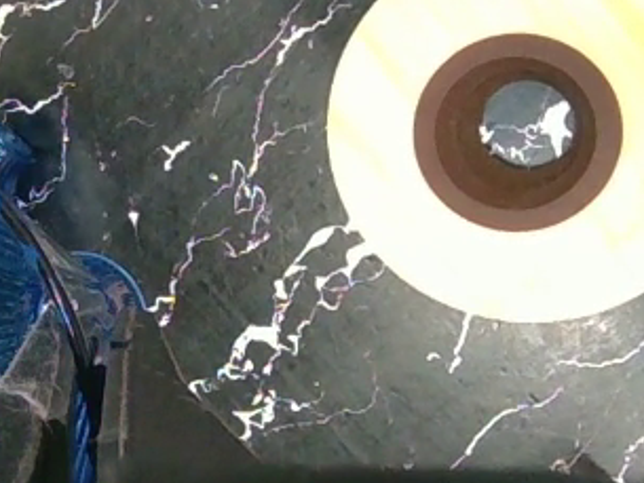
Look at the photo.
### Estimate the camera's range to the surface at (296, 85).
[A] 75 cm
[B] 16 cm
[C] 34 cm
C

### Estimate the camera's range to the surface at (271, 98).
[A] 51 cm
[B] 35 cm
B

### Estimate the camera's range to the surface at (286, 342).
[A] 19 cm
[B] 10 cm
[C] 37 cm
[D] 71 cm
C

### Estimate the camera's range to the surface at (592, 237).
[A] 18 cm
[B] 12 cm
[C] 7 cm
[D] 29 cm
D

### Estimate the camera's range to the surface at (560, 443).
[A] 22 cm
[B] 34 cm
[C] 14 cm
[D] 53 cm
B

